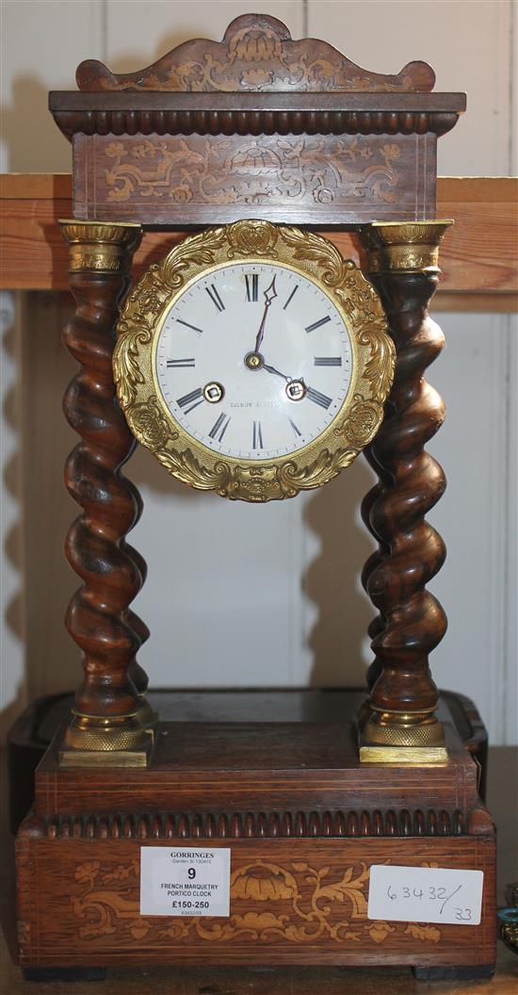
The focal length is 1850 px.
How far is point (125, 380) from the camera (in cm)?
92.2
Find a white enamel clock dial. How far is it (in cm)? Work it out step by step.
Location: (253, 360)
Edge pixels: (200, 277), (307, 444)
Size in pixels = √((307 - 200)² + (444 - 277)²) = 198 px
True size ≈ 9.9 cm
Depth = focal length · true size / size in pixels = 1850 · 9.9 / 198 = 92.5 cm
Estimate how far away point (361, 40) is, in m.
1.191
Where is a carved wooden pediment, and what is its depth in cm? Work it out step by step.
Location: (255, 134)
Edge pixels: (65, 134), (456, 122)
Size in pixels = √((456 - 65)² + (134 - 122)²) = 391 px
True size ≈ 19.5 cm
Depth = focal length · true size / size in pixels = 1850 · 19.5 / 391 = 92.3 cm
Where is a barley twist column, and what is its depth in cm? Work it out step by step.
Location: (104, 512)
Edge pixels: (95, 225), (111, 762)
Size in pixels = √((111 - 95)² + (762 - 225)²) = 537 px
True size ≈ 27.4 cm
Depth = focal length · true size / size in pixels = 1850 · 27.4 / 537 = 94.4 cm
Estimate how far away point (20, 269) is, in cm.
111.1
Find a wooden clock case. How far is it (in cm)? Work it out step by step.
Location: (386, 732)
Edge pixels: (253, 15), (253, 962)
Size in pixels = 962 - 15 = 947 px
True size ≈ 47.5 cm
Depth = focal length · true size / size in pixels = 1850 · 47.5 / 947 = 92.8 cm
